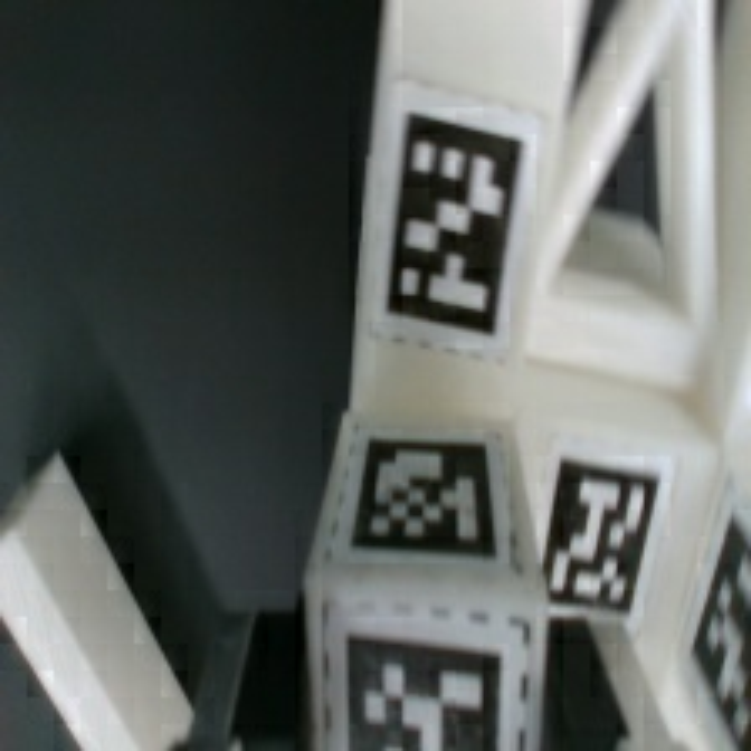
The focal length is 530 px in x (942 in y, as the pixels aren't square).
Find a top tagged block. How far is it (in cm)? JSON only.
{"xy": [450, 212], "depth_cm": 12.1}
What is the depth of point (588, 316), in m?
0.133
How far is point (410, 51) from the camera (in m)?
0.114
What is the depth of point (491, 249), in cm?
12.3
